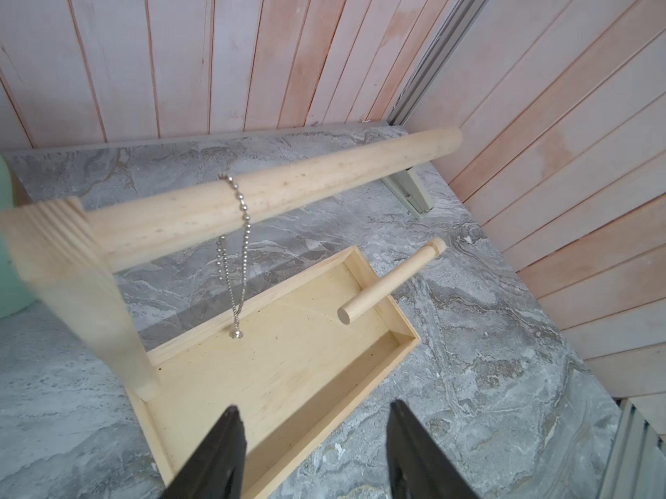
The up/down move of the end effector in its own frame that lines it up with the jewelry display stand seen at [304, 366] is 6.6 inches down.
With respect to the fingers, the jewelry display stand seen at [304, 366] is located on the left.
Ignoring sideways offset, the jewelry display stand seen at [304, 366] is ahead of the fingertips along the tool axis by 6.8 inches.
